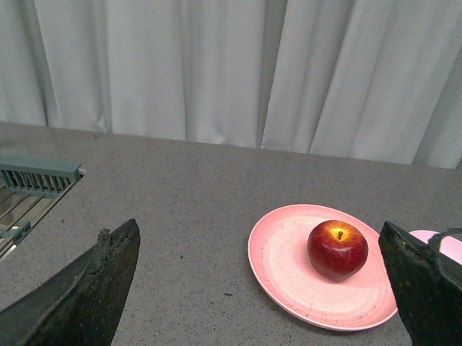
After a pan to centre the plate at pixel (359, 303) that goes twice as far as needed, on which side of centre does the plate at pixel (359, 303) end up, left or right? left
If the apple were removed, would the number of items to the left of the gripper, from the camera's view, go down? no
Would the apple survive a crop that discards the right half of the image? no
